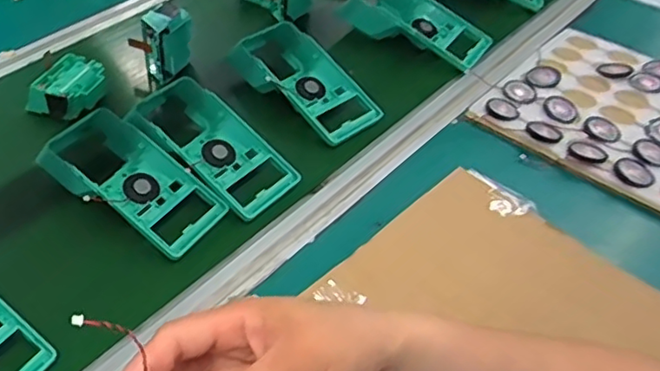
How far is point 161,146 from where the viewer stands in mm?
578

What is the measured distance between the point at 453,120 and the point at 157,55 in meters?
0.350

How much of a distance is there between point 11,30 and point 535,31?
2.631 feet

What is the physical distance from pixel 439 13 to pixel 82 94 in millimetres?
493

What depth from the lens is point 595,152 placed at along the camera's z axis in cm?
68.0

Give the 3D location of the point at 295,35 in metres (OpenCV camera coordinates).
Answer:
(-0.047, -0.185, 0.751)

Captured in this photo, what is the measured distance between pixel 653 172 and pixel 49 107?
0.639 metres

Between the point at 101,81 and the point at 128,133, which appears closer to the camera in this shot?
the point at 128,133

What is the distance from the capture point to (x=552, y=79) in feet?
2.549

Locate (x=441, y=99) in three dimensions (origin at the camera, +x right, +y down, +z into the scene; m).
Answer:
(0.127, -0.104, 0.765)

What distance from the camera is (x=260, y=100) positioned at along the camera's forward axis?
73.2 centimetres

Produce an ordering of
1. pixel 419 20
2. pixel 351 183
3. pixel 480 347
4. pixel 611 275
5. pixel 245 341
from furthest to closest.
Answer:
1. pixel 419 20
2. pixel 351 183
3. pixel 611 275
4. pixel 480 347
5. pixel 245 341

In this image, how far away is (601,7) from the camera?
0.992m

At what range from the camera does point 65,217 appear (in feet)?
1.703

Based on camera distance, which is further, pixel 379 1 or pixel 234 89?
pixel 379 1

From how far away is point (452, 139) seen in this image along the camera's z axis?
0.685m

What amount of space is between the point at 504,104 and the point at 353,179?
207mm

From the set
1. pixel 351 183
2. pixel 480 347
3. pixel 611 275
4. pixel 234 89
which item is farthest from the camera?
pixel 234 89

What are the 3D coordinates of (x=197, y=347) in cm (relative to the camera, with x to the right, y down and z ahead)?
(-6.6, 8.0, 28.6)

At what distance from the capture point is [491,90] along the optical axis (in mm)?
738

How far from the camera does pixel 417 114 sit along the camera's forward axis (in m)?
0.737

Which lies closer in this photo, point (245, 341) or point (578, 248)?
point (245, 341)

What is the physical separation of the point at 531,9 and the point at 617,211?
0.420m
